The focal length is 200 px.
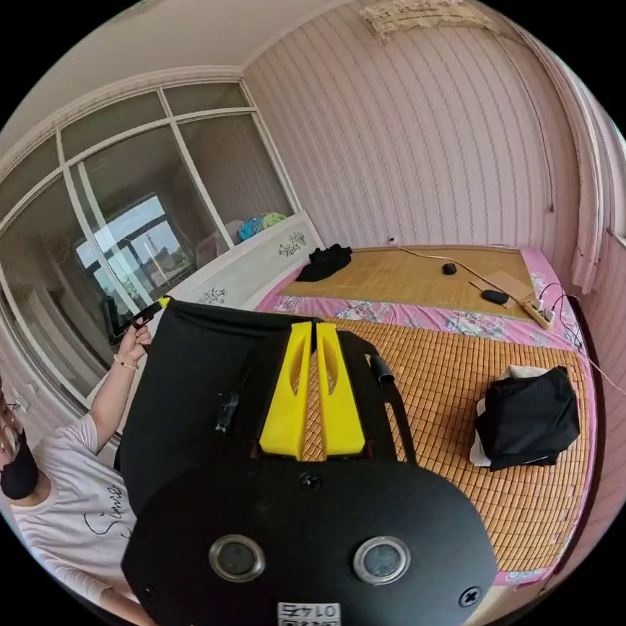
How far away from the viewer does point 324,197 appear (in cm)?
193.5

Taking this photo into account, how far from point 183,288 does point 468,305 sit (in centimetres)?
185.9

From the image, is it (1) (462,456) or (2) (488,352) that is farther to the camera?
(2) (488,352)

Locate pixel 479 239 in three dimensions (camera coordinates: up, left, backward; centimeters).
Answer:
(65.5, -143.2, -134.5)

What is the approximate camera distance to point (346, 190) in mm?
1763

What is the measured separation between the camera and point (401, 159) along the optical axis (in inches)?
51.80

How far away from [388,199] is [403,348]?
1.435 metres

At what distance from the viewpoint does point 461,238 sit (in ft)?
4.743

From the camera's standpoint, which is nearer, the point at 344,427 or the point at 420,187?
the point at 344,427

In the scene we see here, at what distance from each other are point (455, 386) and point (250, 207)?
104.92 inches

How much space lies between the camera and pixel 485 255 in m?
1.182

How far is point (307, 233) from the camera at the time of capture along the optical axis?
2169 mm

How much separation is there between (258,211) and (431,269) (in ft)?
6.744

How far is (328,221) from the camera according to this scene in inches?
82.65

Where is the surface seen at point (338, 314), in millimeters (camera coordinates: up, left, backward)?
(-8, -162, -1258)

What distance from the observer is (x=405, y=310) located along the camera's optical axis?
1.066 meters

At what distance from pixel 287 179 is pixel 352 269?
1285 millimetres

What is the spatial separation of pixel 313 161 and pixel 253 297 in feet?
4.832

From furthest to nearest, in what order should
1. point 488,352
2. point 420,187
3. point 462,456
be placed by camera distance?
1. point 420,187
2. point 488,352
3. point 462,456

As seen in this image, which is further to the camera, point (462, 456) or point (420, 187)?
point (420, 187)

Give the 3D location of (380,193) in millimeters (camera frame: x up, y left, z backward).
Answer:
(1095, -609, -1617)

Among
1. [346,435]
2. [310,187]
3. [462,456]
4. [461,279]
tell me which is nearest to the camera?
[346,435]

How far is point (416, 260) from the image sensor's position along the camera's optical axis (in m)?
1.466
